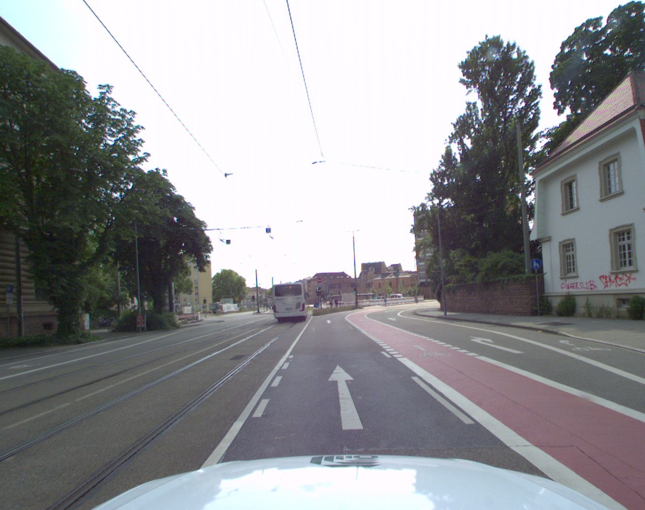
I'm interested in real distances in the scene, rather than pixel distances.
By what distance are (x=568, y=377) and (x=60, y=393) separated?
9.63 m

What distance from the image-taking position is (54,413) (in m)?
6.37

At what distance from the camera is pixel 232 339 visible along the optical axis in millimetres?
19201

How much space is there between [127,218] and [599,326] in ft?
72.9

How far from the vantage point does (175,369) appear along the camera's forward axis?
10313 millimetres

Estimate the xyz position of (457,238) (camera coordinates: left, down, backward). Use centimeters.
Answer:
(-1189, -131, -3627)

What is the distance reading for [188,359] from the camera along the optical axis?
12369 mm

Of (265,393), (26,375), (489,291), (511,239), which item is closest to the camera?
(265,393)

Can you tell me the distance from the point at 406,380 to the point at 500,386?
1.64 metres

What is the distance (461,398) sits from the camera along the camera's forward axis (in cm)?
586

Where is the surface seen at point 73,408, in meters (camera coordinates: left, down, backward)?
(4.02, 2.46, -6.68)

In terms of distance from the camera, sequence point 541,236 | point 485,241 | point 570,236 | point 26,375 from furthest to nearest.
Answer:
point 485,241, point 541,236, point 570,236, point 26,375

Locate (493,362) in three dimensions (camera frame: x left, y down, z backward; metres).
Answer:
(-3.76, 2.33, -8.76)

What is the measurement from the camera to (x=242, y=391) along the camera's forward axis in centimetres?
711

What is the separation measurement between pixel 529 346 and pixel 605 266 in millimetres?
10062

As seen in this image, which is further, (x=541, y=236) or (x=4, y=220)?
(x=541, y=236)

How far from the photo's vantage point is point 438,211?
1294 inches

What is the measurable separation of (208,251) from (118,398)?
29.6m

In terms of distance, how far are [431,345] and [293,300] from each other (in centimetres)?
2183

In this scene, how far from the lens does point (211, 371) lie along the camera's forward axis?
32.2 feet

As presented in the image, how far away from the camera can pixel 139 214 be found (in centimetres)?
2503

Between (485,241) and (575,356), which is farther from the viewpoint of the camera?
(485,241)

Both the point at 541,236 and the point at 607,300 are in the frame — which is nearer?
the point at 607,300
